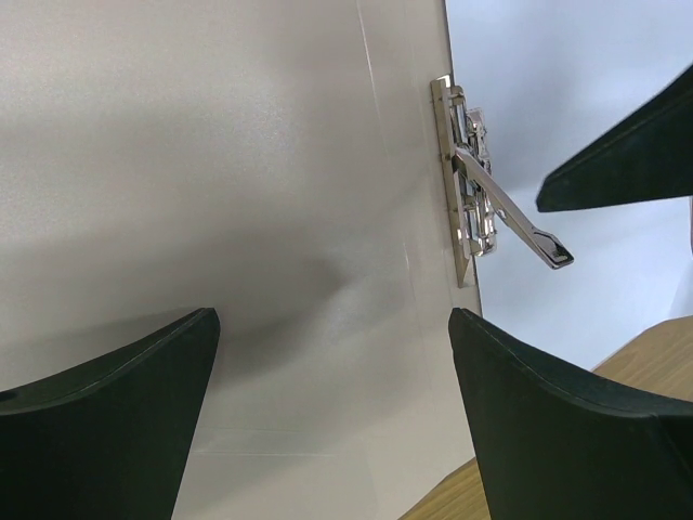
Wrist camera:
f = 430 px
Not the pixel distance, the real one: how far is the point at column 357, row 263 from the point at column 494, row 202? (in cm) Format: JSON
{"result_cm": 6.1}

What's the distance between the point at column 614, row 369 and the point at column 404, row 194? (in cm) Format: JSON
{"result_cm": 22.9}

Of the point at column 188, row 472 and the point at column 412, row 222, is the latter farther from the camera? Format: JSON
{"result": true}

